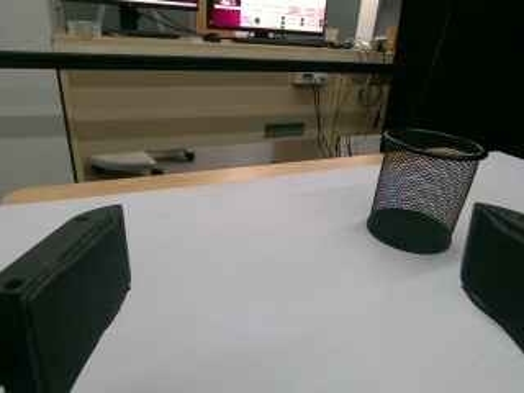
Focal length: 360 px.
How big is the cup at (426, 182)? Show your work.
True size: about 12.1 cm
Endpoints: (413, 251), (437, 133)
Apparent size = sqrt((437 - 413)^2 + (251 - 133)^2) = 120 px
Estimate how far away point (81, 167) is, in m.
1.342
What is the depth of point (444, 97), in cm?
147.5
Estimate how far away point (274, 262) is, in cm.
30.6
